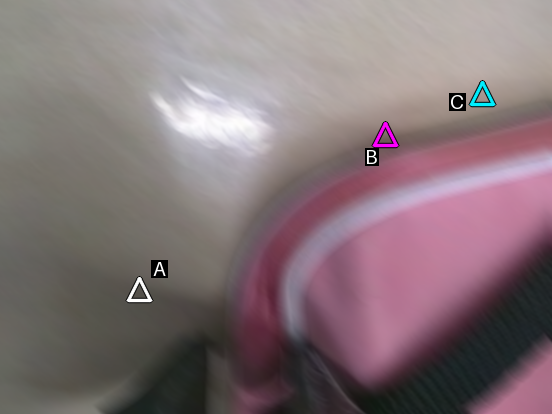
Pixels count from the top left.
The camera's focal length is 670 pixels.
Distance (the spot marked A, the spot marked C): 0.08 m
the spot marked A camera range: 0.13 m
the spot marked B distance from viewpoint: 0.14 m
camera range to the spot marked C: 0.15 m
